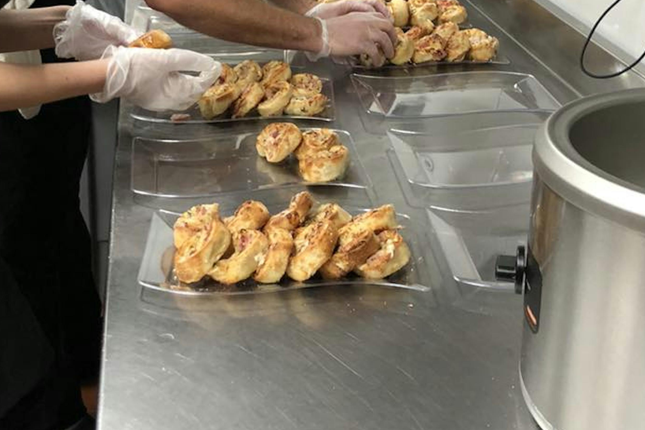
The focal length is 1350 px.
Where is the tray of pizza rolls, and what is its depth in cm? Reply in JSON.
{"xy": [279, 246], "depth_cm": 158.1}
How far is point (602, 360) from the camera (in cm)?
122.5
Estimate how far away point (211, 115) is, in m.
2.021
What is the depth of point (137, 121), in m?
2.013
